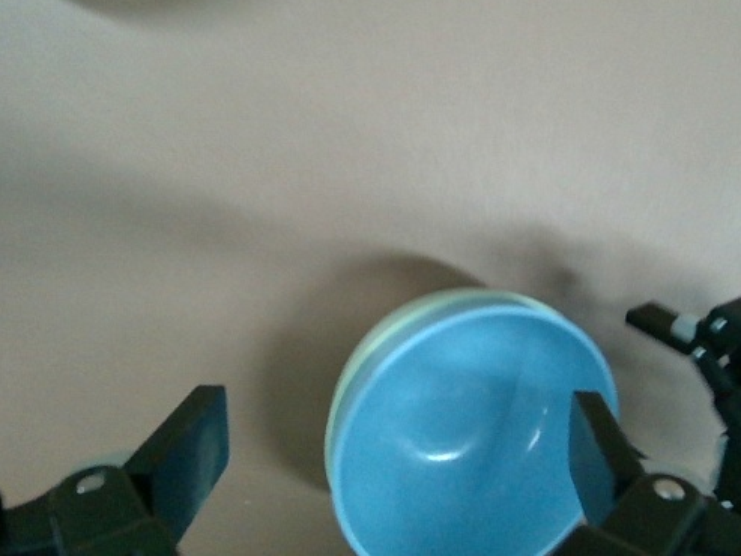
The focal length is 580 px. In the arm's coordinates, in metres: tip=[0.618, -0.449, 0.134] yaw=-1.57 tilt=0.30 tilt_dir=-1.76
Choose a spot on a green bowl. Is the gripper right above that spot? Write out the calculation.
Green bowl: at (344, 395)
Where the gripper would land: (337, 290)
Error right in the image: about -0.006 m
Error up in the image: about -0.026 m
Image right, in the arm's axes = (cos(yaw), sin(yaw)) = (cos(-1.57), sin(-1.57)) = (0.001, -1.000)
Image up, in the arm's axes = (-sin(yaw), cos(yaw)) = (1.000, 0.001)
Move = error right * image right + error up * image up = -0.006 * (0.001, -1.000) + (-0.026) * (1.000, 0.001) = (-0.026, 0.006) m
Target = tip + move = (0.618, -0.449) + (-0.026, 0.006) = (0.592, -0.443) m
Length of the move = sqrt((-0.026)^2 + 0.006^2) = 0.027 m
Lined up (within 0.02 m)? 0.027 >= 0.02, so no
